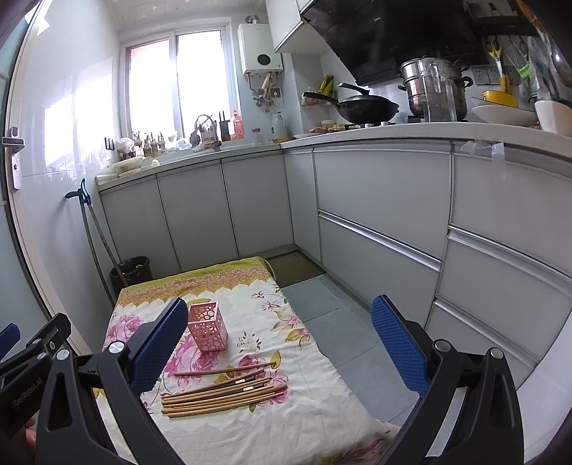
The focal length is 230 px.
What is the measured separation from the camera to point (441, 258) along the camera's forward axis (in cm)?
52.1

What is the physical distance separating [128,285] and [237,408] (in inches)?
33.19

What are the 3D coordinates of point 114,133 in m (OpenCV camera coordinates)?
(-1.415, -0.832, 1.336)

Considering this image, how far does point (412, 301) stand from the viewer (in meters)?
0.654

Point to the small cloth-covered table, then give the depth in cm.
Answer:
(314, 426), 27.1 cm

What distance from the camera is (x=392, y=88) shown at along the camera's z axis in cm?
101.5

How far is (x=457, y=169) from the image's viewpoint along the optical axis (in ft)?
1.353

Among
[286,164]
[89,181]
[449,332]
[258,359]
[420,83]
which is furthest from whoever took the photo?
[286,164]

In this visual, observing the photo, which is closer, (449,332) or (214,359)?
(214,359)

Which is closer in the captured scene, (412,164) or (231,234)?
(412,164)

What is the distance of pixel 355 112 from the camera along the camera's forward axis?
93.2 centimetres

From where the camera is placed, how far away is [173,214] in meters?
1.238

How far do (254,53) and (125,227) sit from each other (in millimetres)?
1659

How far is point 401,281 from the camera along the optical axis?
0.696 meters

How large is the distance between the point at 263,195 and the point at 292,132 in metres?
0.726

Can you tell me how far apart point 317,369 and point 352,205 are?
652 mm

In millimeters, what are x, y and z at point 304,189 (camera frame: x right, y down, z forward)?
(104, -241, 1256)

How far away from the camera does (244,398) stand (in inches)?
13.36
